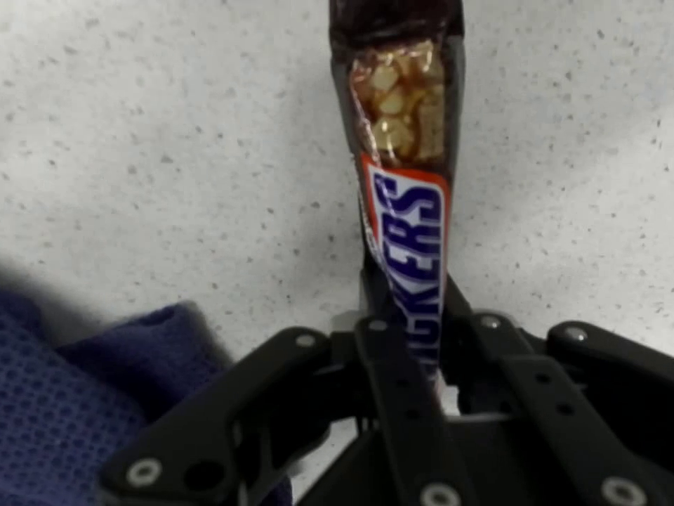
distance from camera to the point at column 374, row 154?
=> 122 mm.
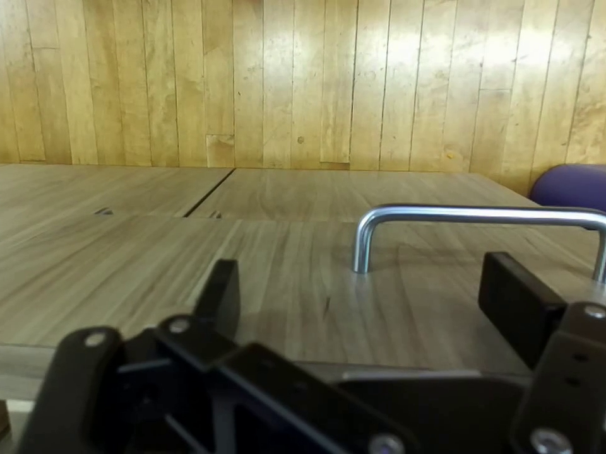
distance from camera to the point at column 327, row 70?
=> 871 mm.
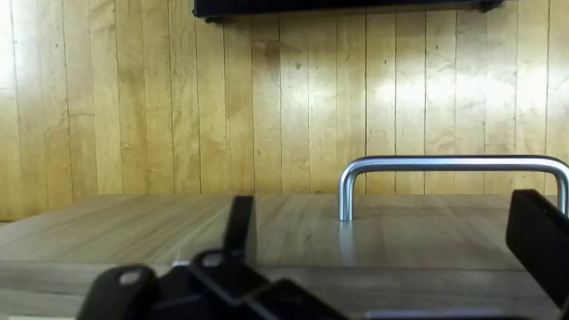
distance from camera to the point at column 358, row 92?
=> 942 mm.
